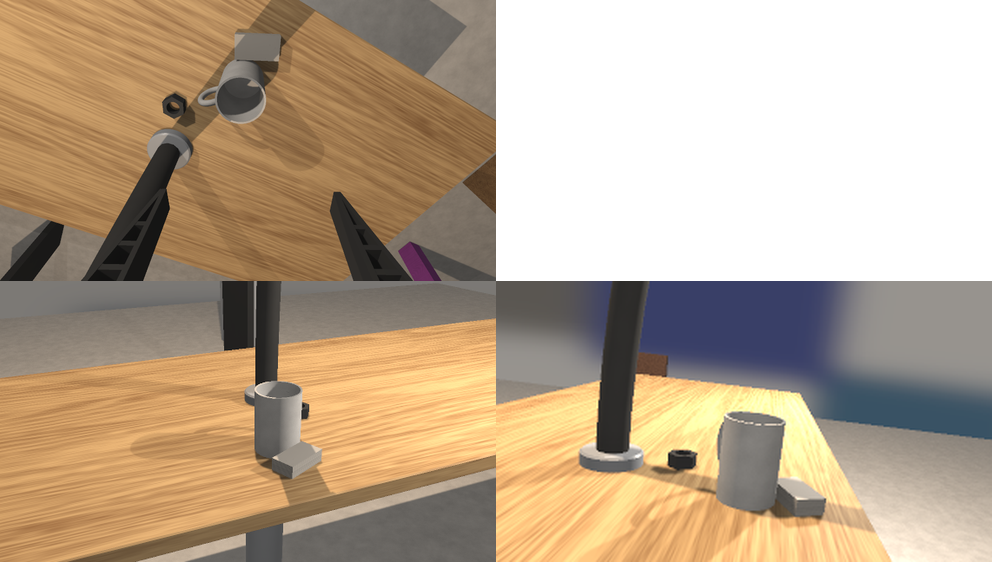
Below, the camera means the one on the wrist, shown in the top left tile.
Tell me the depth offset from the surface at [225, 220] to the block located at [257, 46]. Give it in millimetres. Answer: I'd say -234 millimetres.
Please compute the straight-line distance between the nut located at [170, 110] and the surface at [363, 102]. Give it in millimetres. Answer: It comes to 368 millimetres.
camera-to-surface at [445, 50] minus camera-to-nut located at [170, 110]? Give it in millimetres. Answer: About 590 millimetres.
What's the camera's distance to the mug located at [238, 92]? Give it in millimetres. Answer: About 492 millimetres.
